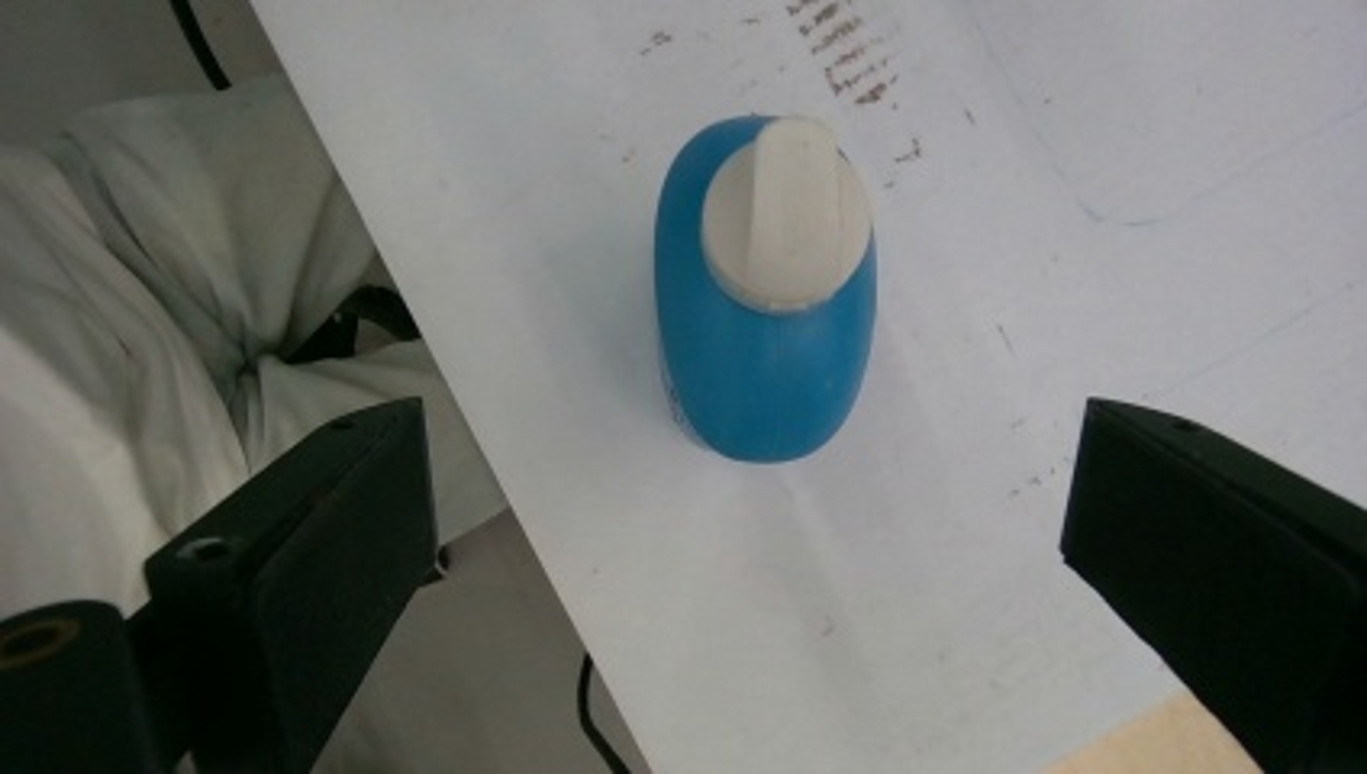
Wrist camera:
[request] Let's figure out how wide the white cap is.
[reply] 3.2 centimetres
